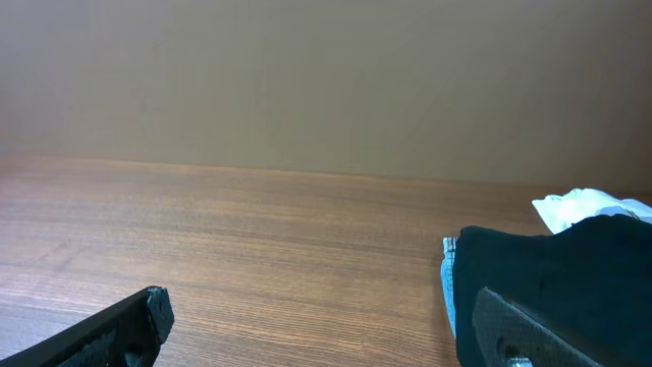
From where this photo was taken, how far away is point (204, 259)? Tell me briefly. That's 409 millimeters.
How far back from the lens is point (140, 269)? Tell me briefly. About 391 millimeters.
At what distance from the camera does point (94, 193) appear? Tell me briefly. It's 568 millimeters away.
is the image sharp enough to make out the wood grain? yes, grain is clearly visible
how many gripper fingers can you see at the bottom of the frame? Two gripper fingers are visible.
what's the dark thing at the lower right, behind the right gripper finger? It's a piece of black fabric, possibly a folded garment.
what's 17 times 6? 102
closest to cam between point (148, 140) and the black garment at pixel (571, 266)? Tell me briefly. The black garment at pixel (571, 266) is in front.
